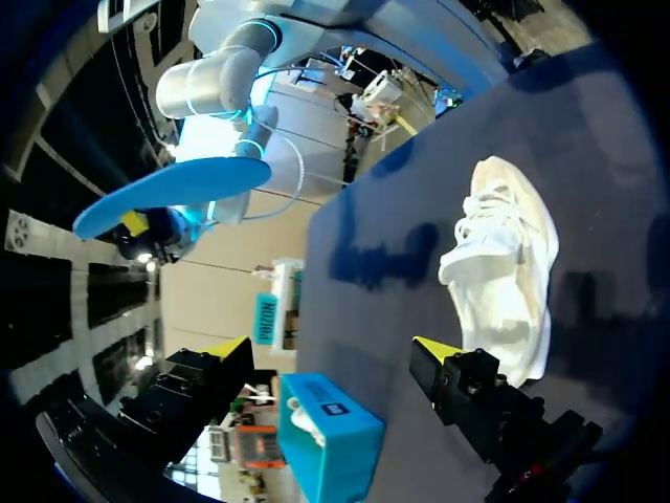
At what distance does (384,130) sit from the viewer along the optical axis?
1.967 m

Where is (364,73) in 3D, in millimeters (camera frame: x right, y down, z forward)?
(346, -1989, 1786)

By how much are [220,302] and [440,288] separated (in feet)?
7.163

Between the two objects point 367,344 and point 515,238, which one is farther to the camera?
point 367,344

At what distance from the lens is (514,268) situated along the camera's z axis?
14.2 cm

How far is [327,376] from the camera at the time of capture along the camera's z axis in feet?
2.094

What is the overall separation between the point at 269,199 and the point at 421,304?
2007mm

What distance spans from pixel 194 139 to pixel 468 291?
6.733 feet

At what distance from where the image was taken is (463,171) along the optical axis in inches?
12.27

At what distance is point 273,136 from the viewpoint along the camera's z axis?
6.867ft

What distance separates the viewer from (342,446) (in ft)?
1.017

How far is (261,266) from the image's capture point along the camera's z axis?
189.0 cm

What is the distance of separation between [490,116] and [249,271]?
86.84 inches

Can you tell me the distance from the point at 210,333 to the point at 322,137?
255.1 centimetres

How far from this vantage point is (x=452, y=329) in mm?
293

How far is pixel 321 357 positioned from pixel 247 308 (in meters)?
1.677

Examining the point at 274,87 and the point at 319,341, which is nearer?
the point at 319,341

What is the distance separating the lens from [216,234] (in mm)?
1946

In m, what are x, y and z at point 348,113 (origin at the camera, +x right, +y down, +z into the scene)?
(0.187, -1.778, 2.343)

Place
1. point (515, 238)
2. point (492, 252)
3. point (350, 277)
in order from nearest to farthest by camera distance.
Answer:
point (492, 252) < point (515, 238) < point (350, 277)

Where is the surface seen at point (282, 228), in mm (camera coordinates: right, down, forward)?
(-520, -281, 2209)

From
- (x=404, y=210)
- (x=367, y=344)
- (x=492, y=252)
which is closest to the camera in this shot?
(x=492, y=252)

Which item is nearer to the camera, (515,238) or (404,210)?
(515,238)
